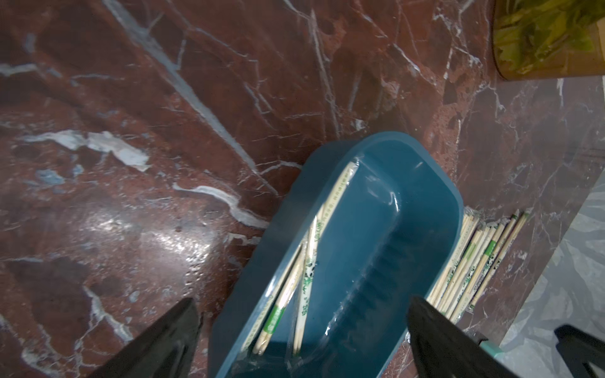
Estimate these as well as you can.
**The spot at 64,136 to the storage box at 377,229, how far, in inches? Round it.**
10

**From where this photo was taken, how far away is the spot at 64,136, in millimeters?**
118

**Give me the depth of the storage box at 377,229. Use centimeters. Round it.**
24

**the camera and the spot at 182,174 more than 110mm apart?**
yes

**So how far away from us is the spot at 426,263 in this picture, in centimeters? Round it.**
21

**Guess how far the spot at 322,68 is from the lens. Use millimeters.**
169

